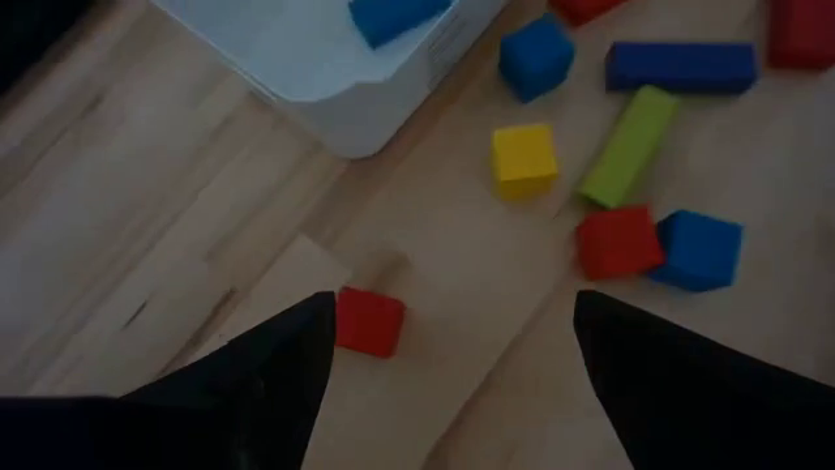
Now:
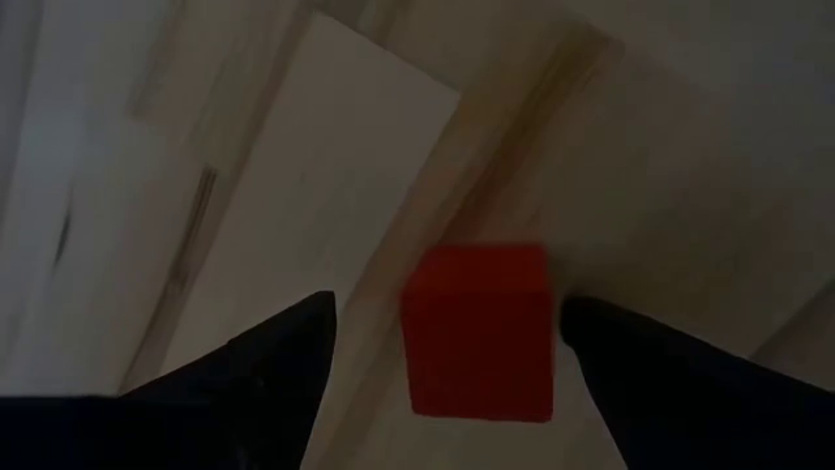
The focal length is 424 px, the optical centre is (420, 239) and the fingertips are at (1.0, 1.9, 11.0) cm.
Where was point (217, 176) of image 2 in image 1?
[236, 292]
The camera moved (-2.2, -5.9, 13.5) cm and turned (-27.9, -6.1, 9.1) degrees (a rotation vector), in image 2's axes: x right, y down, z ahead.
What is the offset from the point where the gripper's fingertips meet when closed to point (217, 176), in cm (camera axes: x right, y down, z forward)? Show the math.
Same point in image 1: (236, 292)
Lens distortion: small
Corrected for the turn = (236, 292) rotated by (27.9, 6.1, -9.1) degrees = (275, 107)
Shift in y = 107 − 176 = -69 px
Pixels from centre = 107 − 239 = -132 px
Depth = (focal length × move down − pixels from centre × move ahead) / shift = (424 × (-5.9) − (-132) × 13.5) / (-69) = (-2501.6 − (-1782)) / (-69) = -719.6 / (-69) = 10.4 cm
Right of the camera = (x − centre x) × depth / focal length = (217 − 420) × 10.4 / 424 = -5.0 cm
Down from the camera = (y − centre y) × depth / focal length = (176 − 239) × 10.4 / 424 = -1.5 cm
From the fingertips = (right, down, depth) − fingertips = (-5.0, -1.5, 10.4) − (1.0, 1.9, 11.0) = (-6.0, -3.4, -0.6) cm
Would closing now pinch that exact spot? no
